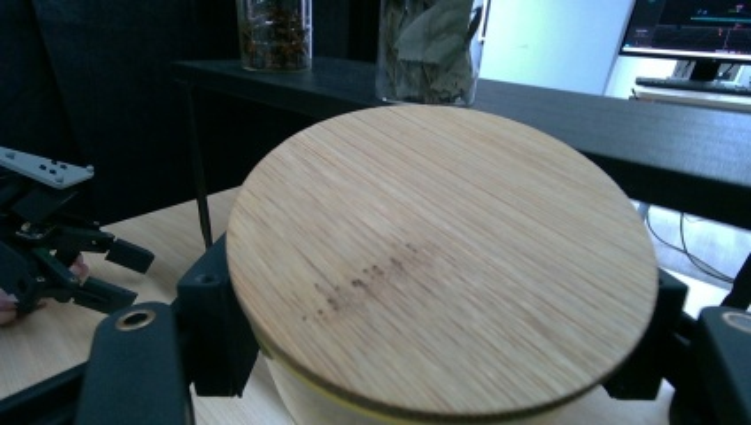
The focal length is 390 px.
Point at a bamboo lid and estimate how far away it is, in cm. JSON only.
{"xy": [438, 257], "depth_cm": 6.8}
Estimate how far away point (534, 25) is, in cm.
157.7
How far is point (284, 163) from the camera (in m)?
0.090
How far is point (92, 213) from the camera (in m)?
1.150
